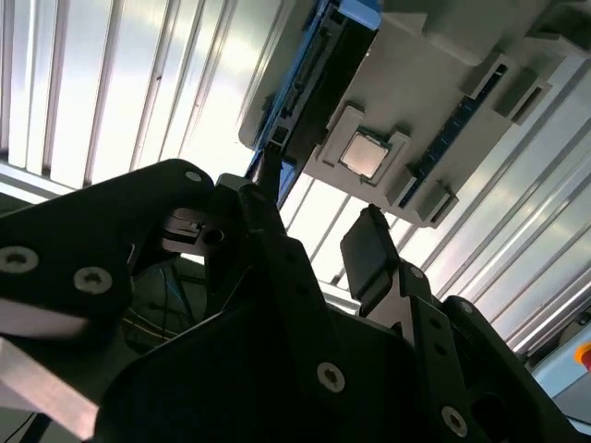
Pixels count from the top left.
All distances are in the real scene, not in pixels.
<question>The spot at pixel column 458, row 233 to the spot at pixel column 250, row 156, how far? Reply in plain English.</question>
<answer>The distance from the spot at pixel column 458, row 233 to the spot at pixel column 250, row 156 is 22.8 centimetres.</answer>
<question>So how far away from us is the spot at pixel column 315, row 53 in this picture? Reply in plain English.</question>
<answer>The spot at pixel column 315, row 53 appears at a camera distance of 15.5 centimetres.</answer>
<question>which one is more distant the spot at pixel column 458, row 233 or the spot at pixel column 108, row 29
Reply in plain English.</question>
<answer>Of the pair the spot at pixel column 458, row 233 and the spot at pixel column 108, row 29, the one farther out is the spot at pixel column 458, row 233.</answer>
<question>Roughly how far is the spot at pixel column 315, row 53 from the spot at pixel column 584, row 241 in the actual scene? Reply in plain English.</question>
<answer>As the crow flies, the spot at pixel column 315, row 53 to the spot at pixel column 584, row 241 is 38.5 centimetres.</answer>
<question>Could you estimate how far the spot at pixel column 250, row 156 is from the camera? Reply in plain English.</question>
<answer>In this image, the depth of the spot at pixel column 250, row 156 is roughly 34.3 centimetres.</answer>
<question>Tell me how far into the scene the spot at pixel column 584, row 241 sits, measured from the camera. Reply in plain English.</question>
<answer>Relative to the camera, the spot at pixel column 584, row 241 sits at a depth of 38.0 centimetres.</answer>
